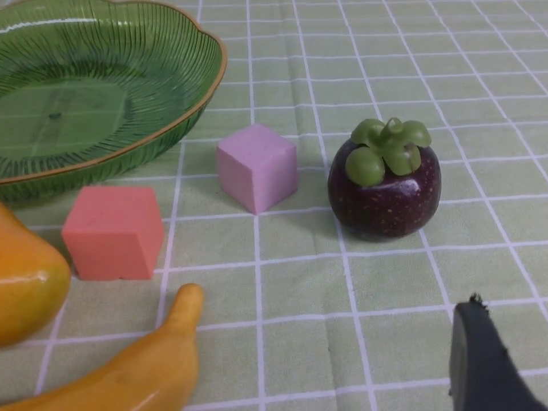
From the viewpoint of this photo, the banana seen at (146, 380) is 7.6 inches away.
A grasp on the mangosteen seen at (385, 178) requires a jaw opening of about 2.4 inches.
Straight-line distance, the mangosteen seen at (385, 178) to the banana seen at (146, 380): 5.7 inches.
